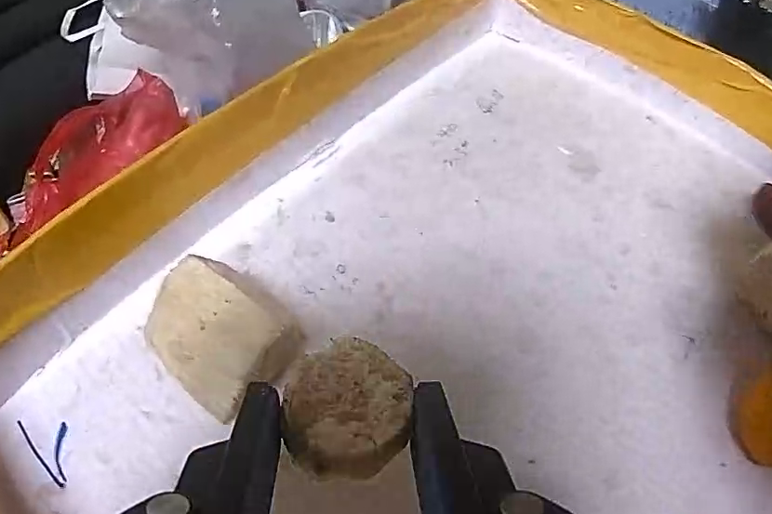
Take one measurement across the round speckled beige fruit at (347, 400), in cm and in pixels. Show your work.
Real size: about 3.0 cm
Opposite edges: (343, 476), (351, 336)
Apparent size = sqrt((351 - 343)^2 + (476 - 336)^2) = 140 px
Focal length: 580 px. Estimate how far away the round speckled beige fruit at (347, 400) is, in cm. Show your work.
Distance from the camera = focal length * real size / apparent size = 580 * 3.0 / 140 = 12.4 cm
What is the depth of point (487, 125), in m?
0.23
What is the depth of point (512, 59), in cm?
26.5
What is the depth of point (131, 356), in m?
0.15
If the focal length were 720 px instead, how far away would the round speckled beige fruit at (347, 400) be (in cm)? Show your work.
Distance from the camera = focal length * real size / apparent size = 720 * 3.0 / 140 = 15.4 cm
